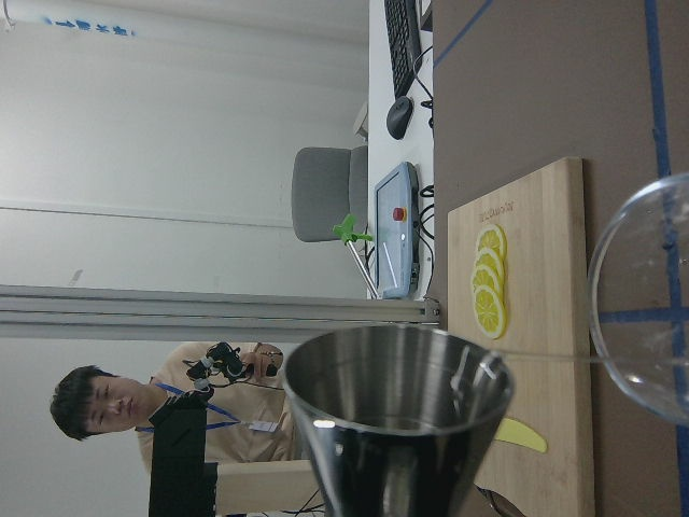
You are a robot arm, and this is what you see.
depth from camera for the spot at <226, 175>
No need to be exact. ~267 cm
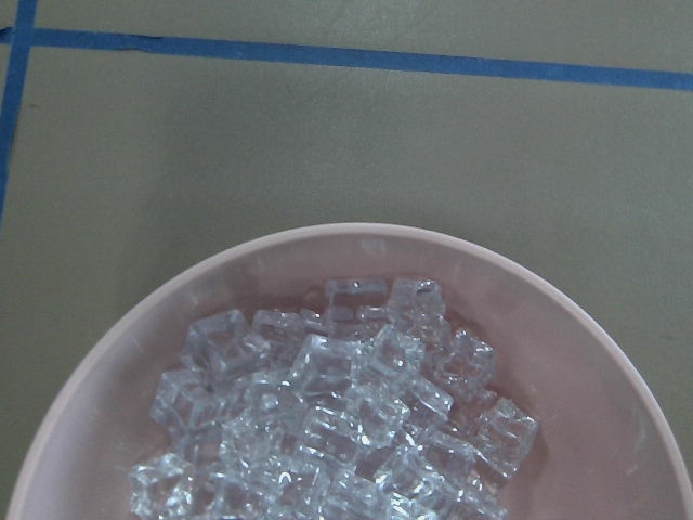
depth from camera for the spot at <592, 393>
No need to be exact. ~17 cm
